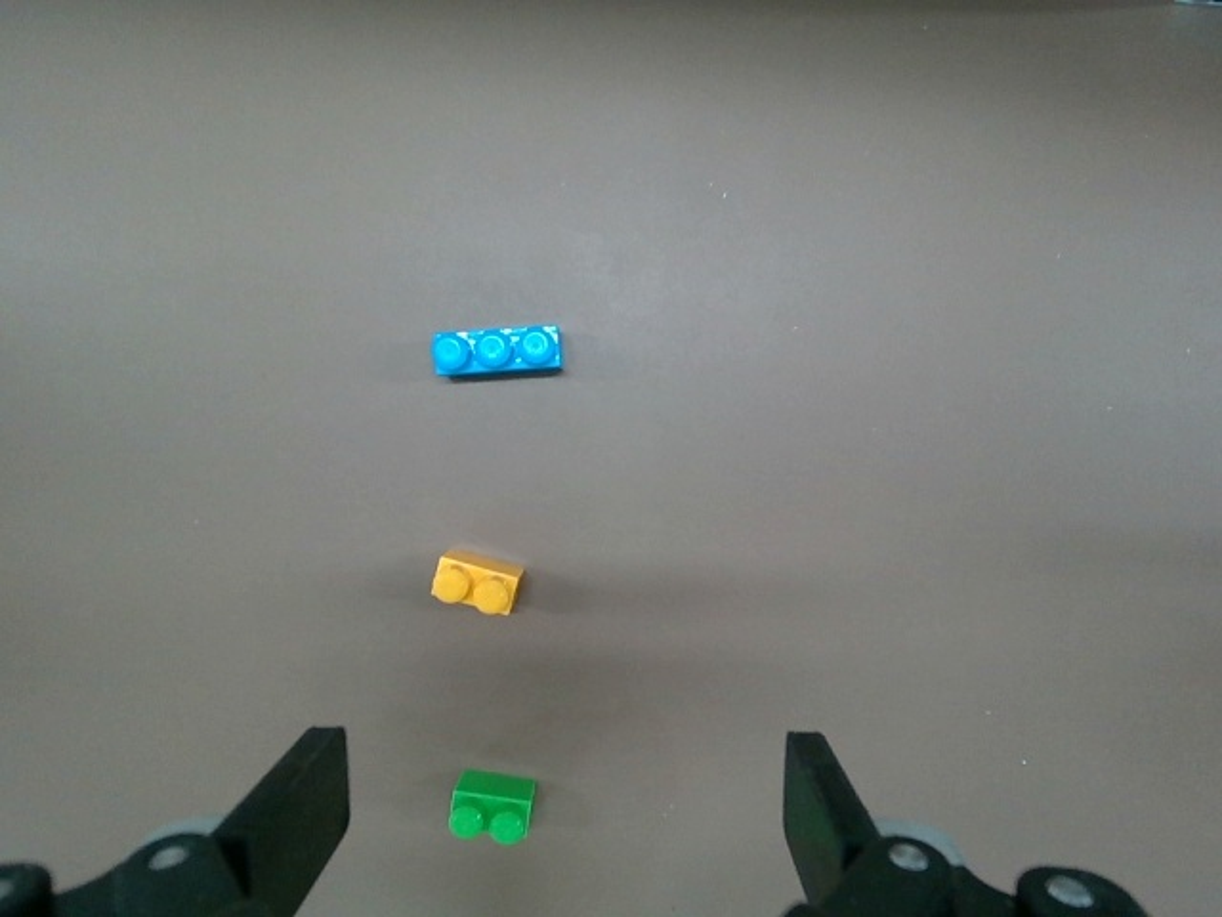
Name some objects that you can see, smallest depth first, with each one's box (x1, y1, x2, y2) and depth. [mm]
1. blue toy brick: [432, 325, 563, 378], 544 mm
2. yellow toy brick: [432, 550, 525, 615], 558 mm
3. green toy brick: [449, 770, 537, 844], 579 mm

